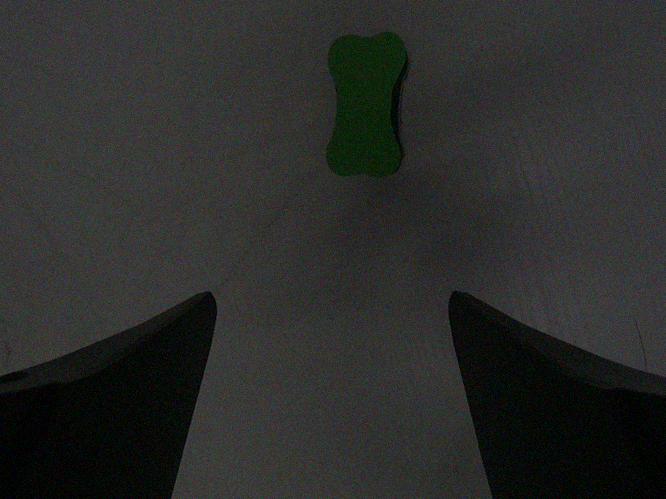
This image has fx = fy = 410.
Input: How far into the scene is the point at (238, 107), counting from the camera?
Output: roughly 249mm
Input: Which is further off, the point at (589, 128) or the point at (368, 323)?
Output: the point at (368, 323)
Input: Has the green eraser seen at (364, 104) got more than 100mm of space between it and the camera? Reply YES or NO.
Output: YES
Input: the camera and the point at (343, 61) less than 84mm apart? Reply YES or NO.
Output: NO
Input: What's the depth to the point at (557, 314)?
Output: roughly 218mm
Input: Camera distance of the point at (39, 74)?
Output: roughly 287mm
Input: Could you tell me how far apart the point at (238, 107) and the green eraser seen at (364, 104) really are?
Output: roughly 85mm
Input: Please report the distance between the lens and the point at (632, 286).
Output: roughly 205mm
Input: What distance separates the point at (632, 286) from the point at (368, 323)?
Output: roughly 142mm
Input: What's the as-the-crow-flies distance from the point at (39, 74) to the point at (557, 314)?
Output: roughly 374mm
